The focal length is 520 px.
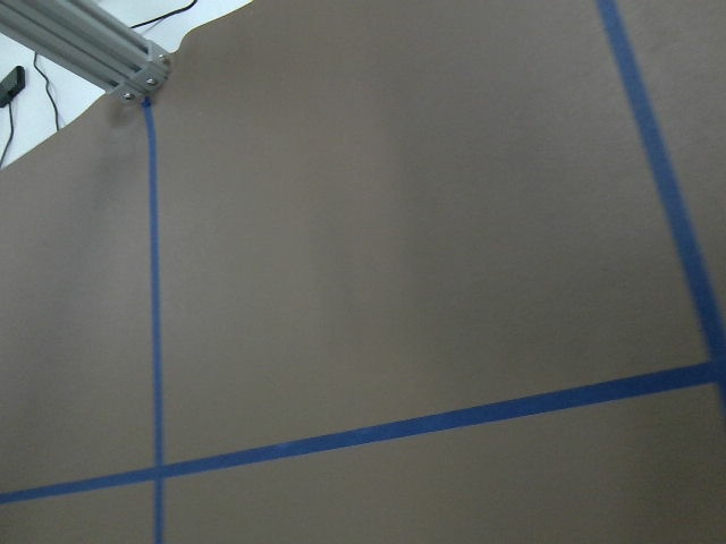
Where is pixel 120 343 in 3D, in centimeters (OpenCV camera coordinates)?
(-20.9, 6.4, 45.0)

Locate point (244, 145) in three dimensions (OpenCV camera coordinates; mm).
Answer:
(-99, -104, 435)

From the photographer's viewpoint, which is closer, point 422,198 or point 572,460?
point 572,460

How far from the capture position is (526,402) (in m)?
0.296

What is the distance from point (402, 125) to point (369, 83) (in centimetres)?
4.8

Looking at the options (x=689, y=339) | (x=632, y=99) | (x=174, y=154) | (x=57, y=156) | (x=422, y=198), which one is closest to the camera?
(x=689, y=339)

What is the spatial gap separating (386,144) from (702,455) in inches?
10.35

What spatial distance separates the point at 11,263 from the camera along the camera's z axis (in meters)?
0.548

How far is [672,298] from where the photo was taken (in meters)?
0.275

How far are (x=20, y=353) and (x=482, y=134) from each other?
47.6 cm

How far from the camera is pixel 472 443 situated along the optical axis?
0.999 feet

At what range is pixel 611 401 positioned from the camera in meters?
0.277

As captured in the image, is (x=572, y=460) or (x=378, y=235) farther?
(x=378, y=235)

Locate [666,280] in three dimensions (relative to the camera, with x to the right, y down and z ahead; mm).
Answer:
(161, 5, 278)

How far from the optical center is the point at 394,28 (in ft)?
1.285

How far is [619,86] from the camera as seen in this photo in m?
0.310

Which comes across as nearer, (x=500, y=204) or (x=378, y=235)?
(x=500, y=204)

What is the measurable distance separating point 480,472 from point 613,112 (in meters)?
0.224

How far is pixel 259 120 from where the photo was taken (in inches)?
17.07

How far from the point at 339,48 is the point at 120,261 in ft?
0.879

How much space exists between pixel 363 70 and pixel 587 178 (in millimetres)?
186

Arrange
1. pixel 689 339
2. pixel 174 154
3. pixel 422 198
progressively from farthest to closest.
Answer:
pixel 174 154, pixel 422 198, pixel 689 339

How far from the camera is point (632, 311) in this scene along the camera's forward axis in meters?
0.282
